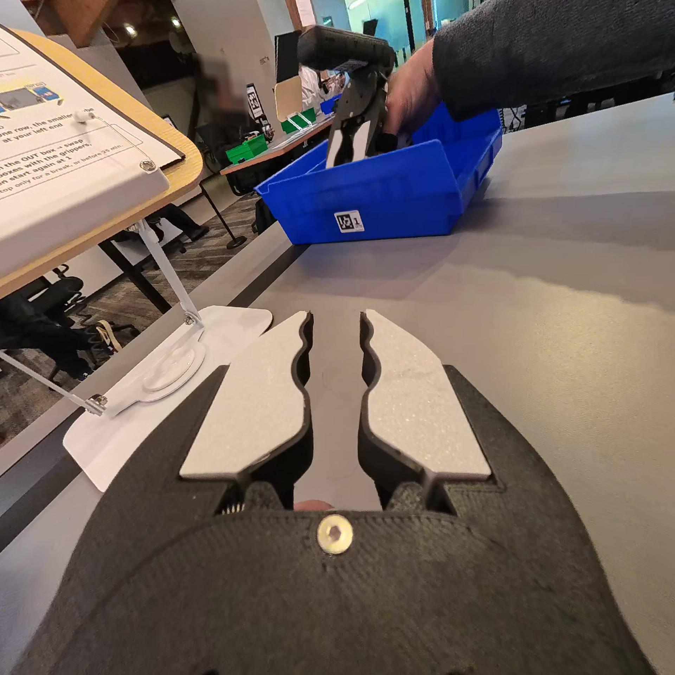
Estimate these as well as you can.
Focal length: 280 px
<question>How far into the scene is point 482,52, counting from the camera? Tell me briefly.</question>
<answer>The range from the camera to point 482,52 is 29.1 cm.</answer>
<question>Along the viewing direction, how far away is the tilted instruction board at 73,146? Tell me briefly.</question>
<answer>The camera is separated from the tilted instruction board at 73,146 by 24.1 cm.</answer>
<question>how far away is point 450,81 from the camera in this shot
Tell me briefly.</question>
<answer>Point 450,81 lies at roughly 32.2 cm from the camera.</answer>
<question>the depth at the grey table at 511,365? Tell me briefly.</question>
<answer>The distance from the camera to the grey table at 511,365 is 19.0 cm.</answer>
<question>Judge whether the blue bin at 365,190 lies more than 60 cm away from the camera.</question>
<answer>no</answer>
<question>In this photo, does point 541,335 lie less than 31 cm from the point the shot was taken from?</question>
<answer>yes</answer>
